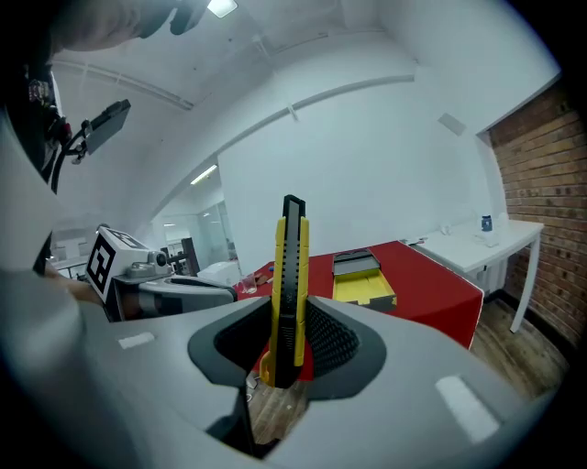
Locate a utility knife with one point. [292, 267]
